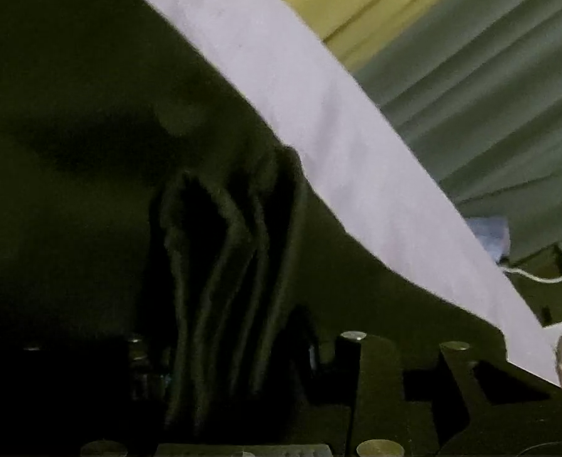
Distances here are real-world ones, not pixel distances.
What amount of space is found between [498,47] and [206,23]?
92.3 centimetres

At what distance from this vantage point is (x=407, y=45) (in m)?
0.988

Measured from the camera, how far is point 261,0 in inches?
13.55

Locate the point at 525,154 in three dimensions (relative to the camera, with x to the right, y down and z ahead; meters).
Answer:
(0.659, -0.189, 1.118)

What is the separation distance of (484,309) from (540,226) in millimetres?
1004

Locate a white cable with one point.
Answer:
(547, 280)

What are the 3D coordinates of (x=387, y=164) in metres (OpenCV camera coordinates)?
(0.091, -0.053, 0.385)

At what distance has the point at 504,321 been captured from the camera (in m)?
0.473

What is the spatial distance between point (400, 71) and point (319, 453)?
3.527 feet

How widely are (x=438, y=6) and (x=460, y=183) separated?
0.492 meters

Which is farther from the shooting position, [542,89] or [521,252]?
[521,252]

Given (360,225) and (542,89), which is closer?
(360,225)

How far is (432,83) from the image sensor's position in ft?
3.385

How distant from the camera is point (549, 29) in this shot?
88.8 cm

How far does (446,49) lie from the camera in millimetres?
957

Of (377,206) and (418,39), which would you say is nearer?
(377,206)

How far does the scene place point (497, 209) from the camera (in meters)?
1.256

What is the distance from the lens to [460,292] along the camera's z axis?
0.393 meters
